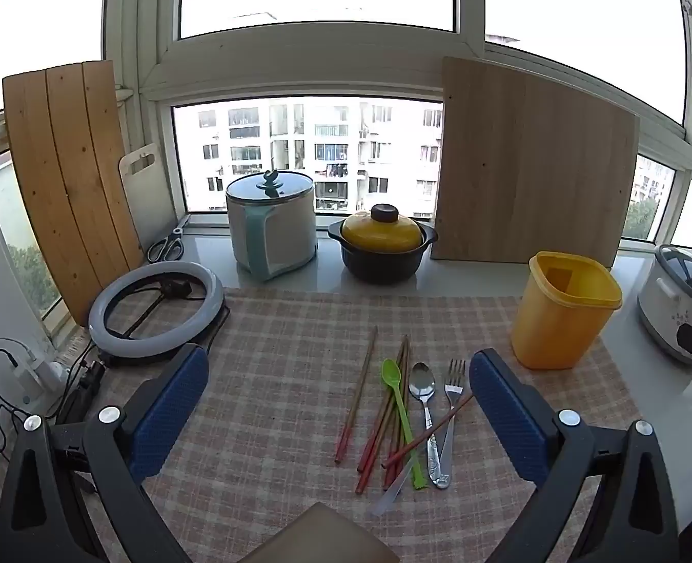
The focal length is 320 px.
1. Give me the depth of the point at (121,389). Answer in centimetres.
Approximately 33 cm
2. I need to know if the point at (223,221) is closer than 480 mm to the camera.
No
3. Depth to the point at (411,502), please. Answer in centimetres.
Approximately 26 cm
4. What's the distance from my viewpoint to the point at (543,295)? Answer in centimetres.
Approximately 34 cm
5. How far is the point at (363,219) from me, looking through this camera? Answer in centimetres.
Approximately 55 cm
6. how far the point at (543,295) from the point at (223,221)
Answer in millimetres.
Approximately 692 mm
